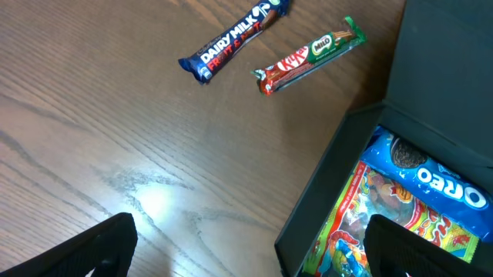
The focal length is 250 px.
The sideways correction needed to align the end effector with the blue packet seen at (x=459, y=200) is 221 mm right.
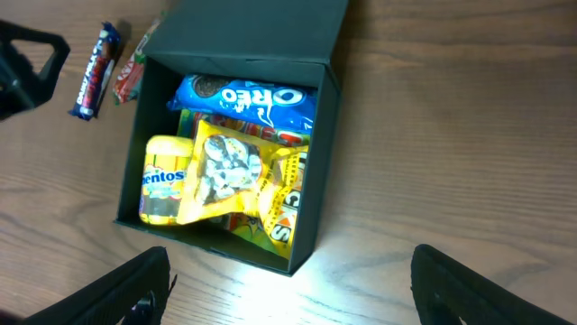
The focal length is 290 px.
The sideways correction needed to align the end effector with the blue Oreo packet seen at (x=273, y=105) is 14 mm left.
